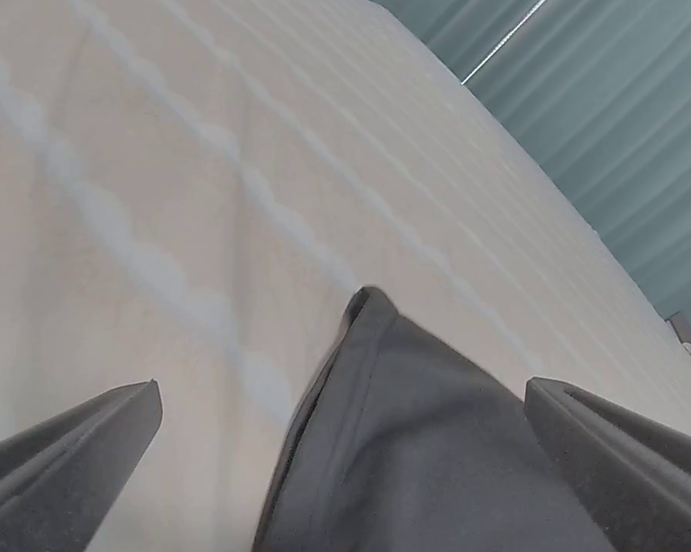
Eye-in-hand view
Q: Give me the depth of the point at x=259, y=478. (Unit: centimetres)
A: 12.0 cm
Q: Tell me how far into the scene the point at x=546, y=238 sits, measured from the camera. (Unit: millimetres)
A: 551 mm
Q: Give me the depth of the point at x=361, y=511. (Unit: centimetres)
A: 12.8 cm
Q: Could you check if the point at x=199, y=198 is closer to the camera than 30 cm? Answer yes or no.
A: yes
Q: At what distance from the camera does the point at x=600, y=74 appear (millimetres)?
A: 1049 mm
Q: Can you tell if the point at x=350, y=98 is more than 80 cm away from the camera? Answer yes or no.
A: no
